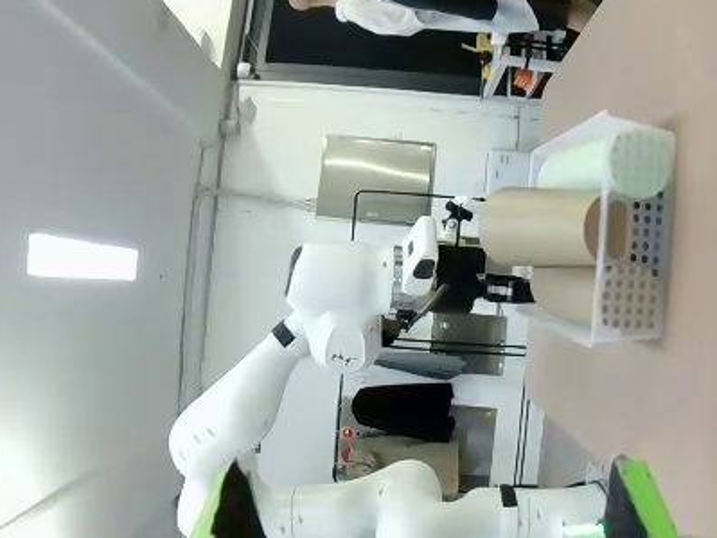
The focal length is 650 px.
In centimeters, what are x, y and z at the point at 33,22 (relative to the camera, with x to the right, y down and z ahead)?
(-122.1, -90.2, 210.3)

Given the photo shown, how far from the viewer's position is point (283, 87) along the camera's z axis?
4.526m

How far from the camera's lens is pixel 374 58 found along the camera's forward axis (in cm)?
445.7

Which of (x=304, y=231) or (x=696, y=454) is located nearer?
(x=696, y=454)

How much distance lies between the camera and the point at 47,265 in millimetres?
2446

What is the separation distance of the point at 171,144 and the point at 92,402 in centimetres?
159.3

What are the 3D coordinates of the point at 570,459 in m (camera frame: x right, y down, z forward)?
(1.151, 1.051, 3.356)

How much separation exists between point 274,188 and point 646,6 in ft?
12.981

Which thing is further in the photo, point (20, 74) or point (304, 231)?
point (304, 231)

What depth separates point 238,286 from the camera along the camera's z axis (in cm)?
443.4

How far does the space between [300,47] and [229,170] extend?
3.351ft

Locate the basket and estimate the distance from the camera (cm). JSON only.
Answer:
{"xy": [633, 263], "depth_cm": 54.6}

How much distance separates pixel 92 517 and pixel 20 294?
122.9cm

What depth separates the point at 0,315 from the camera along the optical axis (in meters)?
2.129

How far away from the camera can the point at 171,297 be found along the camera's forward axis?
3958mm

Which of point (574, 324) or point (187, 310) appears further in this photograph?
point (187, 310)

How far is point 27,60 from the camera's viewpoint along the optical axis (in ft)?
6.961

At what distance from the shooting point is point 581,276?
0.589m
